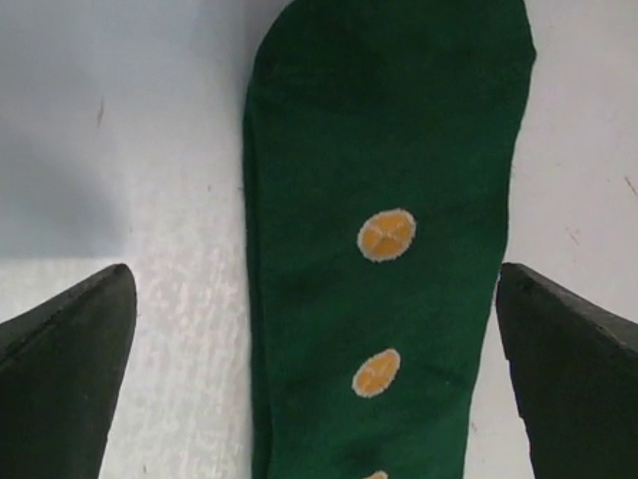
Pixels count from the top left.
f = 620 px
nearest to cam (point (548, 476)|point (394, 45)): point (548, 476)
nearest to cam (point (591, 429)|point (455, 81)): point (591, 429)
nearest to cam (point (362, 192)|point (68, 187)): point (68, 187)
